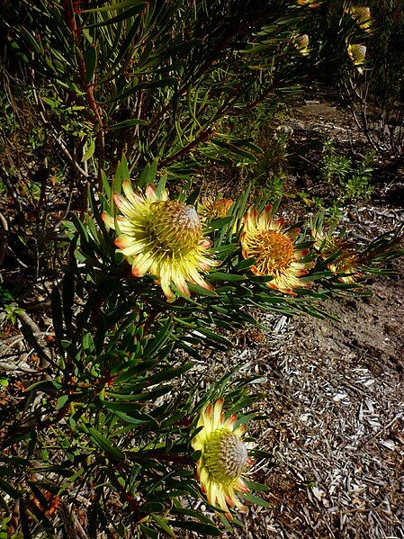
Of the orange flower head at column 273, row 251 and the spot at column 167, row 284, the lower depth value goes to the spot at column 167, row 284.
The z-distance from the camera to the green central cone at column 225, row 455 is 0.68 meters.
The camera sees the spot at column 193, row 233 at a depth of 0.61 meters.
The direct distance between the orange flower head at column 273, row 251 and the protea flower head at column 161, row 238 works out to 0.14 meters.
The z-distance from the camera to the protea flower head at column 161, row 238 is 0.61 meters.
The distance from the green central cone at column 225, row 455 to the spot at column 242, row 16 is 0.42 meters.
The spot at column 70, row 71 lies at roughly 0.66 meters from the camera.
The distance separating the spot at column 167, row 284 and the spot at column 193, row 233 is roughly 0.05 meters.
